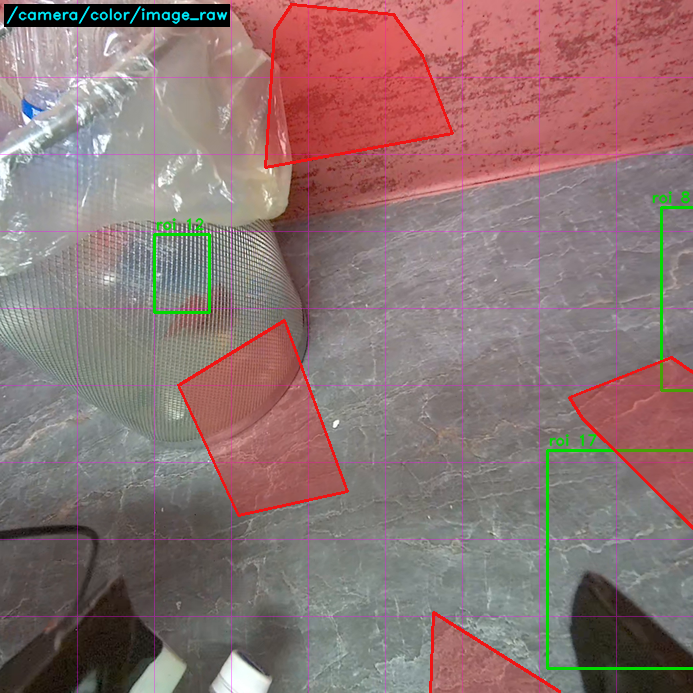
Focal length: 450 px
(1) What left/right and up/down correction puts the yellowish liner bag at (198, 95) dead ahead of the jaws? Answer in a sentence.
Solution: You'd go 7.6 centimetres to the left and 9.1 centimetres up.
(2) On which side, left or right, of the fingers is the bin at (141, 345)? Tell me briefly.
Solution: Left.
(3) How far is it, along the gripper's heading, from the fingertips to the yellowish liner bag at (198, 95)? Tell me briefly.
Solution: About 21.3 centimetres along the axis.
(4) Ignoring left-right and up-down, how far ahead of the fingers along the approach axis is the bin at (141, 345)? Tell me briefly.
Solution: Approx. 21.6 centimetres.
